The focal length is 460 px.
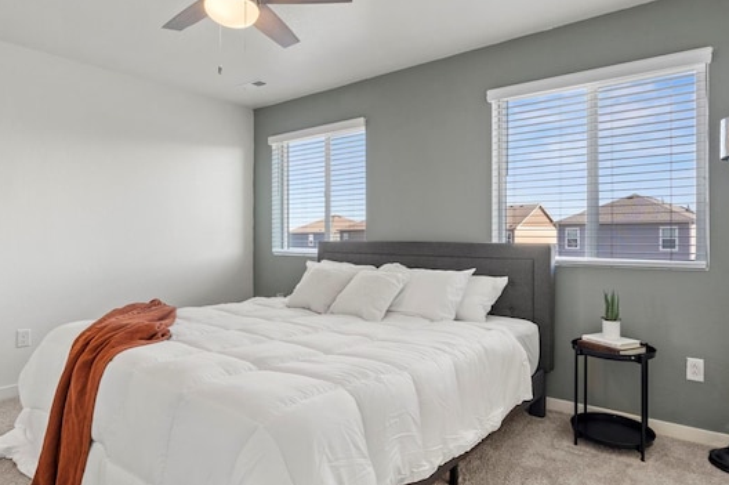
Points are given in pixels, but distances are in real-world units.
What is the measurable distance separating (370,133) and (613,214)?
2.21m

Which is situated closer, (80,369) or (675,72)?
(80,369)

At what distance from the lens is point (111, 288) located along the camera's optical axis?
4.18 meters

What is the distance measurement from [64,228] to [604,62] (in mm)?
4305

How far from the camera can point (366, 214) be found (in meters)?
4.41

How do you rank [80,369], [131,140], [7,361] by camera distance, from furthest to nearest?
[131,140], [7,361], [80,369]

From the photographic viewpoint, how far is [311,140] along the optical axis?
16.2 ft

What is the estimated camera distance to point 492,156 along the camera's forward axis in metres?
3.56

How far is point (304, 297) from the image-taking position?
3.47 meters

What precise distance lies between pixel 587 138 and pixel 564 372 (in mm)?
1616

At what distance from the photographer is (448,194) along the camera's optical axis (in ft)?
12.5

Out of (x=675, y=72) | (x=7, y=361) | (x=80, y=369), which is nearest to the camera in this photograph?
(x=80, y=369)

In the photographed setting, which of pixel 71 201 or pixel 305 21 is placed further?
pixel 71 201

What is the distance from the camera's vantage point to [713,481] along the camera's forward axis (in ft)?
7.54

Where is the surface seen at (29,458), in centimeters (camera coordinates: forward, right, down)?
(242, -173, 111)

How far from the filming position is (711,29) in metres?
2.68

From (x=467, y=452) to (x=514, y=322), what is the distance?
3.62ft

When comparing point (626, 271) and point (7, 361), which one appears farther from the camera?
point (7, 361)

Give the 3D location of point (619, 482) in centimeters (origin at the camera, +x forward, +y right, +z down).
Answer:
(230, 126, 118)

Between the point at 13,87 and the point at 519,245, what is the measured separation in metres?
4.01

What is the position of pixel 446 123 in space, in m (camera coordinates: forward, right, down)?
(3.81, 0.68, -0.98)

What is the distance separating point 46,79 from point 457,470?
13.6 feet

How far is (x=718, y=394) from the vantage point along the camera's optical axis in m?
2.67
